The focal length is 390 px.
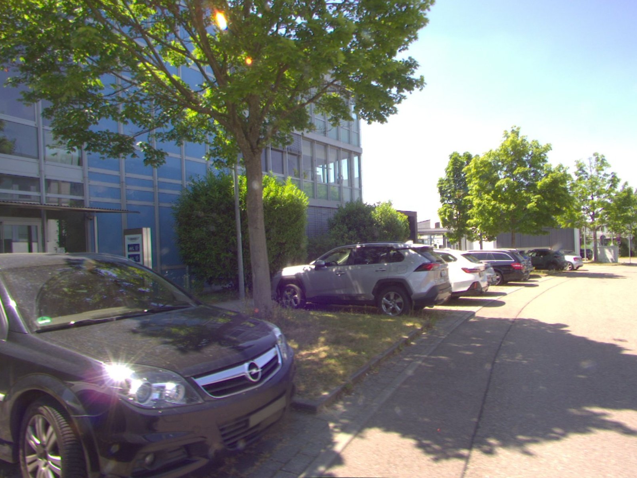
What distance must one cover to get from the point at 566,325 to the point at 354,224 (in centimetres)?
1261

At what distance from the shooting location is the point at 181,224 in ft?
43.3

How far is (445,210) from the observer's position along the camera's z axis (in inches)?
1122

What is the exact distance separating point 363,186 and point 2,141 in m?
18.1

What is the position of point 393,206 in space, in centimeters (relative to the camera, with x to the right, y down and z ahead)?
(393, -162, 2011)

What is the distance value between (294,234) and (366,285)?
568 centimetres

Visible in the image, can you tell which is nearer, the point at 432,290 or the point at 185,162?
the point at 432,290

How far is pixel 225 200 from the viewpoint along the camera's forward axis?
12.4m

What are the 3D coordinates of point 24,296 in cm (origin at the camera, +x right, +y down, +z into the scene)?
(-206, 39, 287)

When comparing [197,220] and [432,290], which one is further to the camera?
[197,220]

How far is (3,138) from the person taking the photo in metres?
14.8

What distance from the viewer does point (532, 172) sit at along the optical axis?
22.8 metres

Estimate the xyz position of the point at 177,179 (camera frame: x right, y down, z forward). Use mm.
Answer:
(-5393, -2186, 15429)

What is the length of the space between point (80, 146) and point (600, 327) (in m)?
10.6

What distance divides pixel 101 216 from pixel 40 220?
5.75 feet

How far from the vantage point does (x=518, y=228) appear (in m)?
22.6

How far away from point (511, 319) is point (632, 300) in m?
6.33

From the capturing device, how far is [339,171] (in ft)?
79.5

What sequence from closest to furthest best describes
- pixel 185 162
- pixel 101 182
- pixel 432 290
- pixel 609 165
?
pixel 432 290 → pixel 101 182 → pixel 185 162 → pixel 609 165

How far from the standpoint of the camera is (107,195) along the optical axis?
1320 cm

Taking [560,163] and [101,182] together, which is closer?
[101,182]

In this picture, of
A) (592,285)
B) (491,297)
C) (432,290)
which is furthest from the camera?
(592,285)

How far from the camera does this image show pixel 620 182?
3383 centimetres
